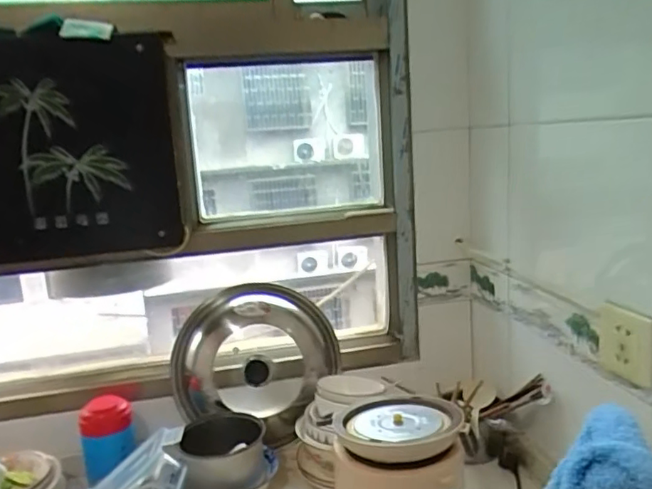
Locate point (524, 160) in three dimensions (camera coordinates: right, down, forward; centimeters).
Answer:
(39.8, -16.9, 113.1)

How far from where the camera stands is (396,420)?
2.461 feet

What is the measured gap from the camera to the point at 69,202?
87.7 cm

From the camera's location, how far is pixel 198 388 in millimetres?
1027

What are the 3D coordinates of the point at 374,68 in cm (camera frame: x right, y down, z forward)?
(8.9, -32.2, 103.2)

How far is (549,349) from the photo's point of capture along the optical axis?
2.861ft

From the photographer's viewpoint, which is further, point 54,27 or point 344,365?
point 344,365

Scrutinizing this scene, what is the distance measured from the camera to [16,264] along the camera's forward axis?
90.5cm

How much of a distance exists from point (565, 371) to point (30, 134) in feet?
2.867

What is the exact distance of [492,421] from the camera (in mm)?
919

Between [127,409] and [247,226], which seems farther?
[247,226]

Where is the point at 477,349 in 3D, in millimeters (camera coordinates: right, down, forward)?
(286, 199, 1066)

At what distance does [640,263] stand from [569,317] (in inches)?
21.50

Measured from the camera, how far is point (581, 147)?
3.423 feet

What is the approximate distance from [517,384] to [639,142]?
0.477 meters

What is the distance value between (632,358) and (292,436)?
0.572 meters

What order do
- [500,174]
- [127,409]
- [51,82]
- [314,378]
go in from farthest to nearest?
[500,174], [314,378], [127,409], [51,82]

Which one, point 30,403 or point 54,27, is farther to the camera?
point 30,403

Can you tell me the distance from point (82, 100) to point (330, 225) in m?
0.476

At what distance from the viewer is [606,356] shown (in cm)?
73.6

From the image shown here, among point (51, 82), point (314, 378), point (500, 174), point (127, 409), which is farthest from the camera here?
point (500, 174)

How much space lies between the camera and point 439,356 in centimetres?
110.1

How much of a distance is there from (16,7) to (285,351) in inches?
28.17
